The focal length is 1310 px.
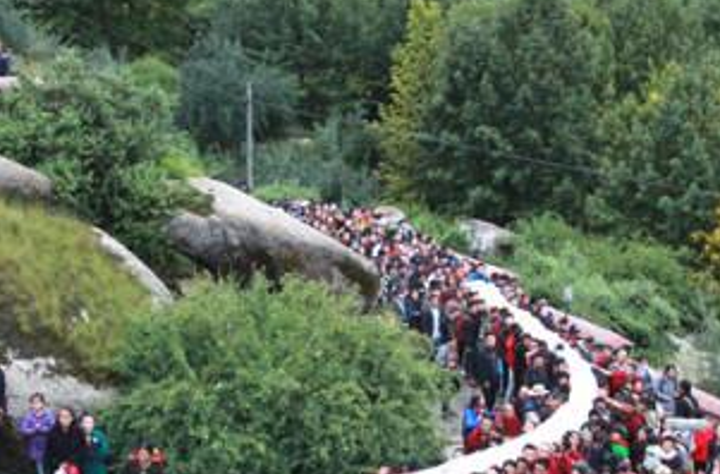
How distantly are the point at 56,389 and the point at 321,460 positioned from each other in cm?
270

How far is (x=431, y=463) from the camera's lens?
43.5 feet

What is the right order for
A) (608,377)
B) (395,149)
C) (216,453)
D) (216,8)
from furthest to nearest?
(216,8), (395,149), (608,377), (216,453)

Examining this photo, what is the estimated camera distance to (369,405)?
12790 millimetres

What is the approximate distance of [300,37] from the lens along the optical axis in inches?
1770

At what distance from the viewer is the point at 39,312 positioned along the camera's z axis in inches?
533

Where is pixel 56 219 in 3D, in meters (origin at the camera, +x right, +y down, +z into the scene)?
(-3.48, -0.19, 15.60)

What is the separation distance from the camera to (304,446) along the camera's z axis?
1252cm

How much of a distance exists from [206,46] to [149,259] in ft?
87.6

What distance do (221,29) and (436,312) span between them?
95.6 feet

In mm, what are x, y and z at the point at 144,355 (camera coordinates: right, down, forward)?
(-2108, 1174, 13118)

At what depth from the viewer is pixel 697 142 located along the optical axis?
31.6 meters

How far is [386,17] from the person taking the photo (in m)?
44.7

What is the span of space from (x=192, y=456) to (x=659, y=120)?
22855mm

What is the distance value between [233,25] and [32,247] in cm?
3185

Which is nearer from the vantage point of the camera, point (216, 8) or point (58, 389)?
point (58, 389)

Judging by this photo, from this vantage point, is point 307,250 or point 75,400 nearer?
point 75,400

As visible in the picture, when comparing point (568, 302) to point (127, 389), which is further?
point (568, 302)

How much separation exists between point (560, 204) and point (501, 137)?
7.99ft

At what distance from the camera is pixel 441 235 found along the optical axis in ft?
106

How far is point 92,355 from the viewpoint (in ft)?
43.5

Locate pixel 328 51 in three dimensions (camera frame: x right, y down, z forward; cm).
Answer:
(-99, -618, 4483)

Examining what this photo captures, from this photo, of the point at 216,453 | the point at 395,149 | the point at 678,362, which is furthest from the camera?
the point at 395,149
